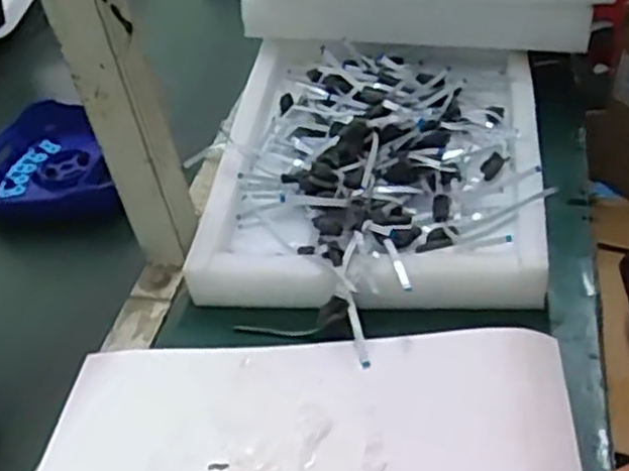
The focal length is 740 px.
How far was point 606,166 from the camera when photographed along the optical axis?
1228 mm

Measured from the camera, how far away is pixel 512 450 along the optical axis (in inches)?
18.92

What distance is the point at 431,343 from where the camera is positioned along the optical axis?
54.0cm

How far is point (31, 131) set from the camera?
2.644 feet

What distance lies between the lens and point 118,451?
52.9cm

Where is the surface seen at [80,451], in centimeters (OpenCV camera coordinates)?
(-16.1, 14.9, 53.4)

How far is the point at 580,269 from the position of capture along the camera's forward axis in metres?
0.577

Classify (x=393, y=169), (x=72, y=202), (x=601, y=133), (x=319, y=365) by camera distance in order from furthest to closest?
(x=601, y=133) → (x=72, y=202) → (x=393, y=169) → (x=319, y=365)

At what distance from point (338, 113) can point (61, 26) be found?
269 mm

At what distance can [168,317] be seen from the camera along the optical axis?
0.621m

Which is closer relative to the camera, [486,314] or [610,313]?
[486,314]

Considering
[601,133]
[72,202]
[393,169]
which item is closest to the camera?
[393,169]

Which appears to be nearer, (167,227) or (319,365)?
(319,365)

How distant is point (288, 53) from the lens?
0.770 m

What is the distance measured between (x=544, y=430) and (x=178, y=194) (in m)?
0.341

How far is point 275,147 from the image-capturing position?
68.3 cm

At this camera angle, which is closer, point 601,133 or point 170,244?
point 170,244

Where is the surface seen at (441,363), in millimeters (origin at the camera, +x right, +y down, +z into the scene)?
(91, 92, 527)

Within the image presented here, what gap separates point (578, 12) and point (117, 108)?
1.426 ft

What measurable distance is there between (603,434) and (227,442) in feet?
0.831

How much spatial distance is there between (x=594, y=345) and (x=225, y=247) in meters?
0.301

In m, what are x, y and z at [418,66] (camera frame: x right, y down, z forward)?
(0.109, -0.178, 0.763)

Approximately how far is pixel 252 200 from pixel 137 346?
15.5 cm
